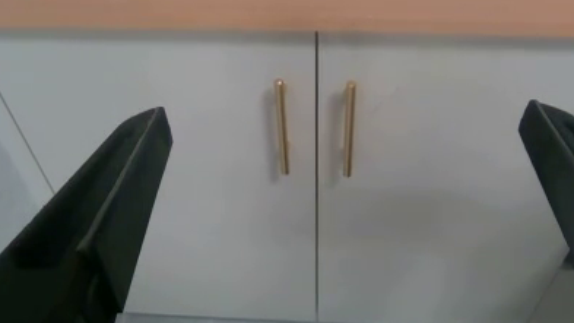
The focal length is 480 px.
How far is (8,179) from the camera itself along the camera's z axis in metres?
0.656

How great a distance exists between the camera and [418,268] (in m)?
0.761

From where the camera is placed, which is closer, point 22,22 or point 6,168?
point 22,22

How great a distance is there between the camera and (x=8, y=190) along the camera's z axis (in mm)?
658

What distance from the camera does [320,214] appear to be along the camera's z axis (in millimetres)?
682

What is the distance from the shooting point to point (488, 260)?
0.733 meters

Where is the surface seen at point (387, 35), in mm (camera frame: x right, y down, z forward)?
(100, -125, 466)

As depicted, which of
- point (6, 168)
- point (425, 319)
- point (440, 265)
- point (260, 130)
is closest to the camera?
point (260, 130)

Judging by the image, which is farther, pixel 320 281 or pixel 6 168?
pixel 320 281

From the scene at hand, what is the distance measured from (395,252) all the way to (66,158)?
0.488 m

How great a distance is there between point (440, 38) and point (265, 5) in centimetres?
17.7

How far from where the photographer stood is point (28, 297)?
0.076m

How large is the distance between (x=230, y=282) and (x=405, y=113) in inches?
18.17

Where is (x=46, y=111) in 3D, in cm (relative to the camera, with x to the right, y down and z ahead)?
(-29.0, -6.1, 58.9)

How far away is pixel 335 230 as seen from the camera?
2.321ft

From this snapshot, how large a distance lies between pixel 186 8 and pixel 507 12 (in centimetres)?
31.4

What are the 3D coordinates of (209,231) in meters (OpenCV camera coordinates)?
(-0.116, 0.105, 0.735)

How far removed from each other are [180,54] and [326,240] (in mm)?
364

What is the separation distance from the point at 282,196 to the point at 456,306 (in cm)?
41.1

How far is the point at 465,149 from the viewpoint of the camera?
0.569 m

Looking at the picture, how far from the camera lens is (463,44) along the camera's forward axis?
465mm

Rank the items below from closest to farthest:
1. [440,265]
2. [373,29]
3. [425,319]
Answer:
[373,29] < [440,265] < [425,319]
